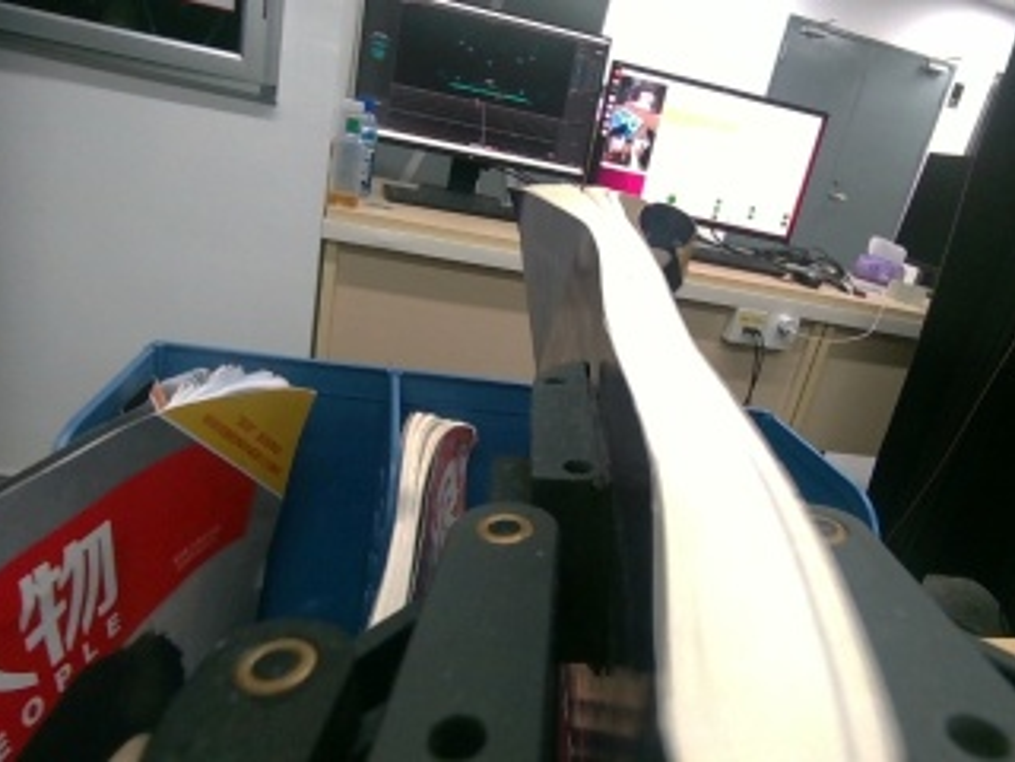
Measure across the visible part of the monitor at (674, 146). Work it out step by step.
Physical size ≈ 61.2 cm
Opposite edges: (599, 127), (808, 180)
Size in pixels = √((808 − 599)² + (180 − 127)²) = 216 px
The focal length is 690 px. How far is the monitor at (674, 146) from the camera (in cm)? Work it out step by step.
Depth = focal length × physical size / size in pixels = 690 × 61.2 / 216 = 195.5 cm
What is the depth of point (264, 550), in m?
0.257
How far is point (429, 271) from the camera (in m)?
1.459
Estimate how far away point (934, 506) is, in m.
1.528
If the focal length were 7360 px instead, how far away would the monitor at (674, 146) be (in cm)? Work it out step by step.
Depth = focal length × physical size / size in pixels = 7360 × 61.2 / 216 = 2085.3 cm
